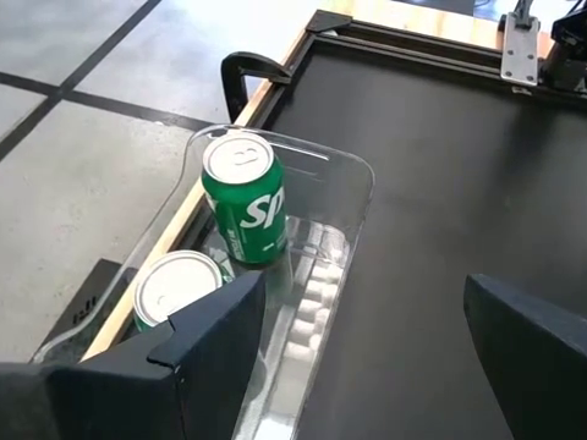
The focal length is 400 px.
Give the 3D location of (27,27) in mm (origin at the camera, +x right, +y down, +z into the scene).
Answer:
(-1327, -967, 2116)

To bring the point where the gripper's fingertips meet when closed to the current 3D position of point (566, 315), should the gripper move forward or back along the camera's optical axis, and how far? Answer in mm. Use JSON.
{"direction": "back", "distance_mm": 35}

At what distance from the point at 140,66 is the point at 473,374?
200.7 centimetres

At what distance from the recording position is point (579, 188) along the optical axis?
1.450ft

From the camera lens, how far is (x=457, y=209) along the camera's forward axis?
433mm

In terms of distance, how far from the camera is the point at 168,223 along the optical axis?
43.6 centimetres

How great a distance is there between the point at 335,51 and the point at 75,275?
1.16 m

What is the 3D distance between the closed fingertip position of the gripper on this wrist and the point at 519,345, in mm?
41

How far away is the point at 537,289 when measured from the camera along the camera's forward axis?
1.233 ft

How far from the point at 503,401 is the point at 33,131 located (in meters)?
2.00

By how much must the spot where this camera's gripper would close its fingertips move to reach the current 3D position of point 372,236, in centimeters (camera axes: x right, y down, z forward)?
(6.5, -0.2, 31.1)

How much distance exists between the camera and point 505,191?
44.4 cm

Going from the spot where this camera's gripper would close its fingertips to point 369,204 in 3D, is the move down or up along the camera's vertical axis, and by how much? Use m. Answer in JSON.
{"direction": "up", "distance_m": 0.037}

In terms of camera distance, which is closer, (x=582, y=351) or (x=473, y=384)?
(x=582, y=351)

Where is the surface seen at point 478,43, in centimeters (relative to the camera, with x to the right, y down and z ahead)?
(28.6, -27.3, 58.7)

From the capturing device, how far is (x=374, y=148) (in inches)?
19.24

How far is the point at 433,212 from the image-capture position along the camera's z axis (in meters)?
0.43

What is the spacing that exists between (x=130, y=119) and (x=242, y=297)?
71.97 inches

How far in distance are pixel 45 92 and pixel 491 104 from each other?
1.93m

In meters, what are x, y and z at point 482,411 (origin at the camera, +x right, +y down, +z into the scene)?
(0.160, 0.162, 0.318)

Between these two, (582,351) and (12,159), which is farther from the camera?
(12,159)

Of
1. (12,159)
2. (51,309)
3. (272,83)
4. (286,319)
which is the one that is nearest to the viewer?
(286,319)

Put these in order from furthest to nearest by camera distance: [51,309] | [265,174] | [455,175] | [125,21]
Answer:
[125,21] → [51,309] → [455,175] → [265,174]

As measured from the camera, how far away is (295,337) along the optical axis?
1.189 feet

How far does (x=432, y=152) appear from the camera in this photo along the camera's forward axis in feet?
1.58

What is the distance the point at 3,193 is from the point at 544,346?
1.84 m

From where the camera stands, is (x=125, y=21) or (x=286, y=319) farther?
(x=125, y=21)
